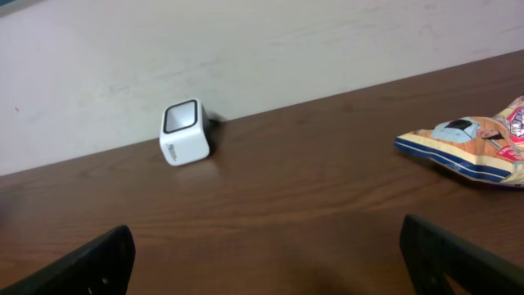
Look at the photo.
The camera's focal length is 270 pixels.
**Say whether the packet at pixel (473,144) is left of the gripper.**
no

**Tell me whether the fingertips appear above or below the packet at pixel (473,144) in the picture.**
below

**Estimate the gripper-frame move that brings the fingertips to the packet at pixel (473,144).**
21.8 centimeters to the right; 3.9 centimeters down; 17.6 centimeters forward

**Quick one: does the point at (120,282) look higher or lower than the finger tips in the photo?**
lower

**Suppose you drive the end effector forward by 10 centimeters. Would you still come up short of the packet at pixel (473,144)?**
yes

